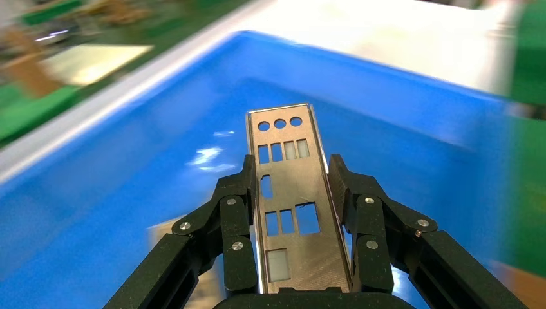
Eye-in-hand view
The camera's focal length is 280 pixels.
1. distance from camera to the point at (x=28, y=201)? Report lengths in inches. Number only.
9.5
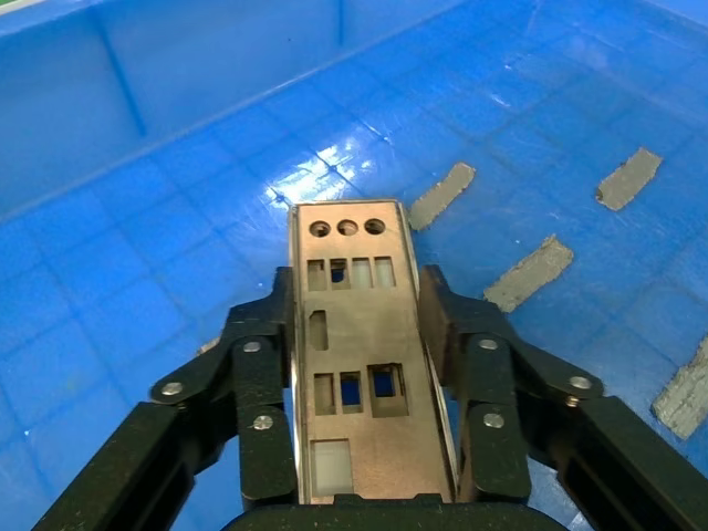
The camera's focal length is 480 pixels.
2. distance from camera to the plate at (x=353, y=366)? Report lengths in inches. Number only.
5.9
